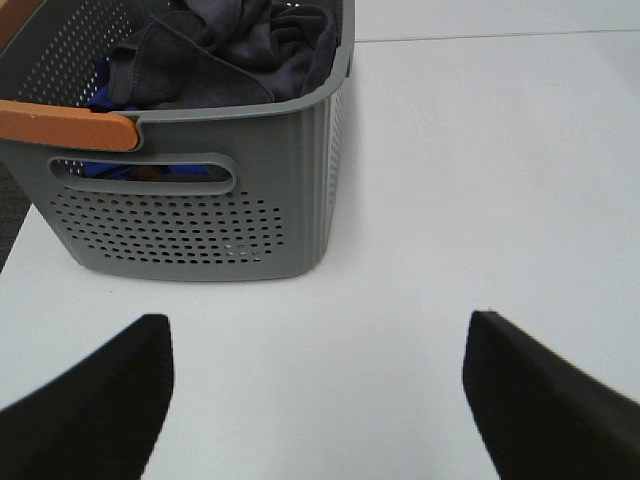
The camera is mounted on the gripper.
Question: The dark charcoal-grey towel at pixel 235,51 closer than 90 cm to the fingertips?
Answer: yes

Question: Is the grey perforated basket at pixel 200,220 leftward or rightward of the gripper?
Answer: left

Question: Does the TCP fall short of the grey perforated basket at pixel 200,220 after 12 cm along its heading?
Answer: yes

